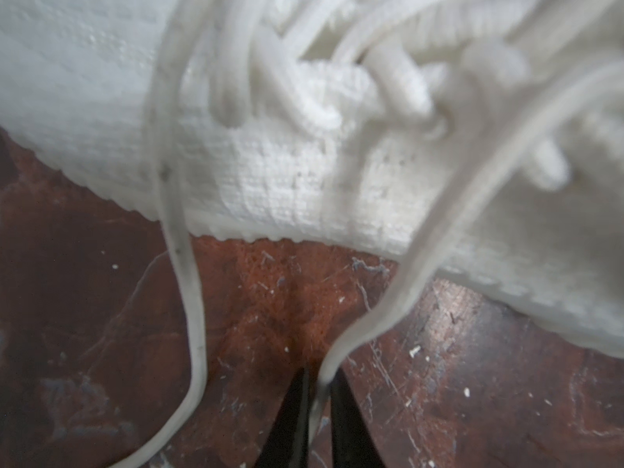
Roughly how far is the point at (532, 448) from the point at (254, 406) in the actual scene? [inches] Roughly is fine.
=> roughly 4 in
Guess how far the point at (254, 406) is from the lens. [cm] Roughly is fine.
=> roughly 10 cm
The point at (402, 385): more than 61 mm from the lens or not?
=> yes
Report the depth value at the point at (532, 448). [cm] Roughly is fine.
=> roughly 10 cm
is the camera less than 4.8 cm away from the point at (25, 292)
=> no
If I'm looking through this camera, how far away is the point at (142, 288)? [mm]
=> roughly 101 mm
